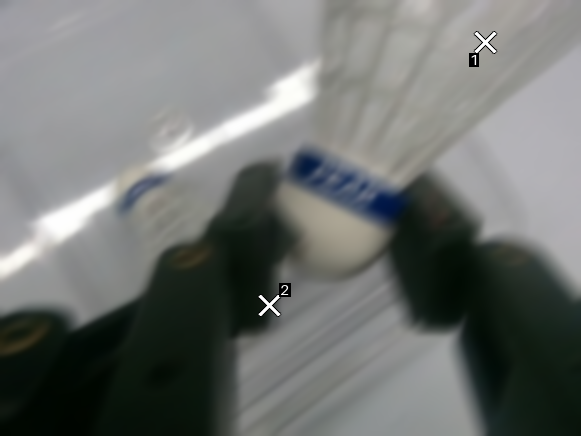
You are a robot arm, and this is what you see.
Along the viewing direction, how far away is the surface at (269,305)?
3.5 inches
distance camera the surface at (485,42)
2.8 inches
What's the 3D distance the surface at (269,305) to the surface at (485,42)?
2.7 inches
